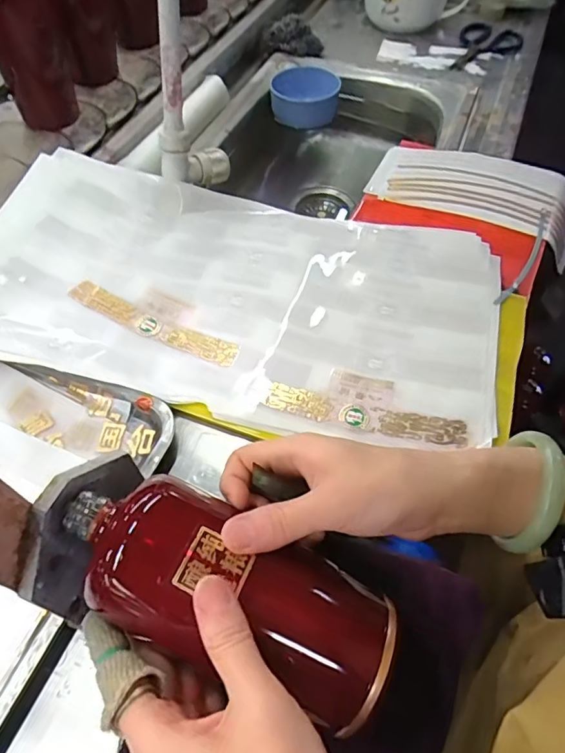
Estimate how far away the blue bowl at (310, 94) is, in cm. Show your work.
Edge pixels: (270, 91), (339, 91)
True size across the view: about 11.2 cm
Size in the image = 339 - 270 = 69 px
Focal length: about 500 px
Distance = focal length * true size / size in the image = 500 * 11.2 / 69 = 81.2 cm
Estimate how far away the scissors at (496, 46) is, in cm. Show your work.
Edge pixels: (450, 65), (522, 44)
True size across the view: about 13.4 cm
Size in the image = sqrt((522 - 450)^2 + (65 - 44)^2) = 75 px
Distance = focal length * true size / size in the image = 500 * 13.4 / 75 = 89.3 cm
